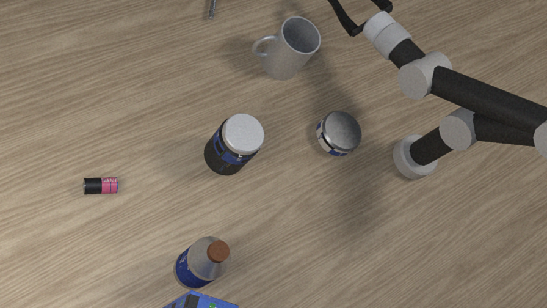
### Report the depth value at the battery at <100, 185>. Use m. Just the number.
0.940

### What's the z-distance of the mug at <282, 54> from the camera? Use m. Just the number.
1.104

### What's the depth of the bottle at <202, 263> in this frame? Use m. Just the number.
0.865

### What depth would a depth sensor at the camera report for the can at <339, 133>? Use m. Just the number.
1.140

